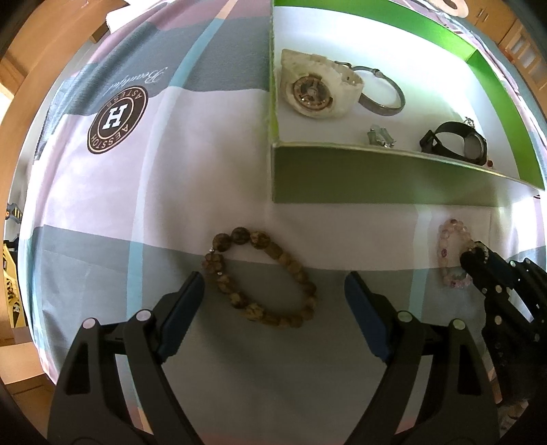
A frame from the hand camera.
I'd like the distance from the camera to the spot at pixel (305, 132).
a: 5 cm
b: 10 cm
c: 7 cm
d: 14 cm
d
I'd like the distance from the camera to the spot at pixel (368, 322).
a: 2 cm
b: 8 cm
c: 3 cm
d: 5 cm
b
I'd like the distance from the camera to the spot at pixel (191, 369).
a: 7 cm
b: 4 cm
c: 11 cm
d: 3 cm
c
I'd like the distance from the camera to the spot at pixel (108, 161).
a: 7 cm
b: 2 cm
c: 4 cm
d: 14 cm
d
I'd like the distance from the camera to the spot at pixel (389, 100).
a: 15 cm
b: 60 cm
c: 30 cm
a
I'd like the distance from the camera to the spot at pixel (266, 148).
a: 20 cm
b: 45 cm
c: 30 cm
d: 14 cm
d
